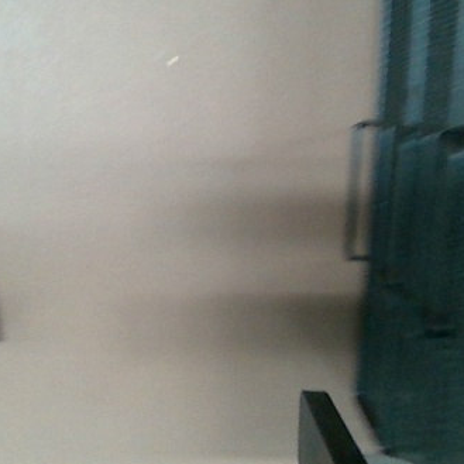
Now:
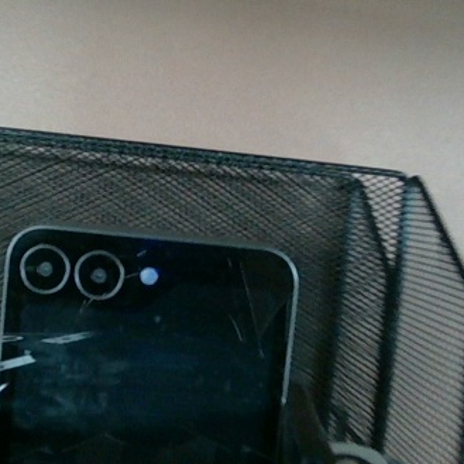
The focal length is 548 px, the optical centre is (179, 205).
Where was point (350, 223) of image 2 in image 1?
out of view
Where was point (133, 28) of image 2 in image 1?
out of view
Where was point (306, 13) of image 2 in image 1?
out of view
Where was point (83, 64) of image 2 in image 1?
out of view
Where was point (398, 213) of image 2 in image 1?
out of view
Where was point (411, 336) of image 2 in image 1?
out of view
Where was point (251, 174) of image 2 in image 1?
out of view
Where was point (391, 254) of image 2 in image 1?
out of view
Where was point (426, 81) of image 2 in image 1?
out of view
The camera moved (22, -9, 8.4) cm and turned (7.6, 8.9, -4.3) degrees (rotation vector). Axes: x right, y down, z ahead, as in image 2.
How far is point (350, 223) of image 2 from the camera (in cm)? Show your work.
In image 1: out of view, so can't triangulate
Depth by eye ~ 31.1 cm
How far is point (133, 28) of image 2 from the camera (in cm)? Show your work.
In image 1: out of view, so can't triangulate
Depth by eye ~ 29.6 cm
